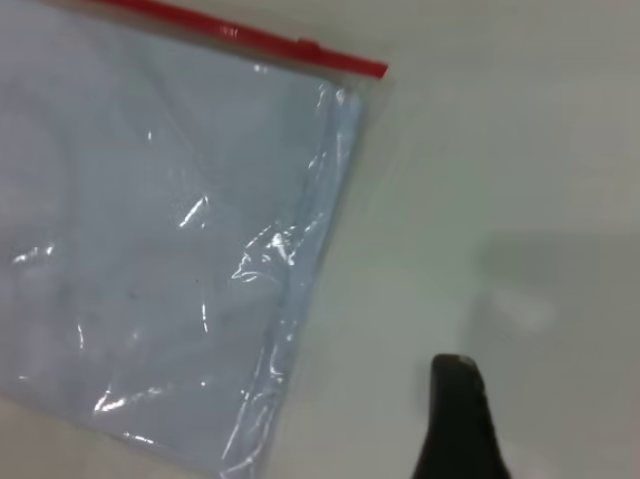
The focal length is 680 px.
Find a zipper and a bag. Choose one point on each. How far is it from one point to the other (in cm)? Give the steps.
Zipper: at (178, 17), depth ~ 38.5 cm
Bag: at (156, 224), depth ~ 37.3 cm
Offset across the image ~ 11.7 cm
Depth offset = 38.5 - 37.3 = 1.2 cm
Straight-line distance = sqrt(offset across the image**2 + depth offset**2) = sqrt(11.7**2 + 1.2**2) = 11.8 cm
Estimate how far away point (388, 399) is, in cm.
34.4
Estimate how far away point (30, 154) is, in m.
0.390
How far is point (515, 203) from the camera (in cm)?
34.5
